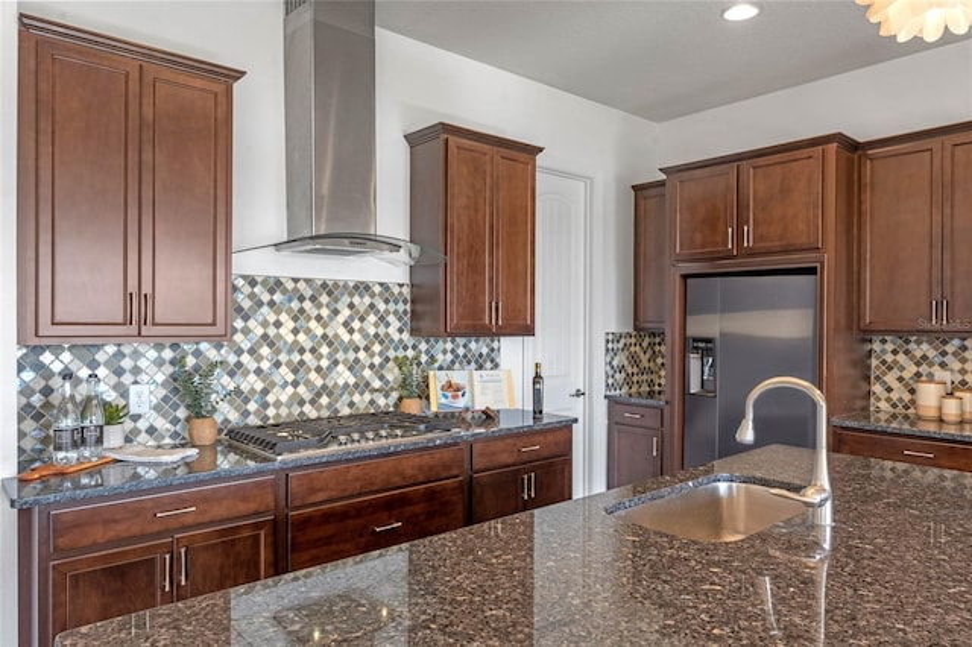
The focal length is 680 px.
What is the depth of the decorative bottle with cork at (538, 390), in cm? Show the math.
Endpoints: (538, 362), (537, 419)
Real size ≈ 31.4 cm
Size in pixels = sqrt((538 - 537)^2 + (419 - 362)^2) = 57 px
Depth = focal length * real size / size in pixels = 680 * 31.4 / 57 = 374.6 cm
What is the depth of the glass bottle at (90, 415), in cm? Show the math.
Endpoints: (92, 373), (92, 459)
Real size ≈ 30.7 cm
Size in pixels = 459 - 373 = 86 px
Depth = focal length * real size / size in pixels = 680 * 30.7 / 86 = 242.7 cm
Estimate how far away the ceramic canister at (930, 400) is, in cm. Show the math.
Endpoints: (929, 380), (929, 420)
Real size ≈ 21.3 cm
Size in pixels = 420 - 380 = 40 px
Depth = focal length * real size / size in pixels = 680 * 21.3 / 40 = 362.1 cm
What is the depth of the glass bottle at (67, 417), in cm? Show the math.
Endpoints: (66, 371), (65, 464)
Real size ≈ 32.3 cm
Size in pixels = sqrt((66 - 65)^2 + (464 - 371)^2) = 93 px
Depth = focal length * real size / size in pixels = 680 * 32.3 / 93 = 236.2 cm
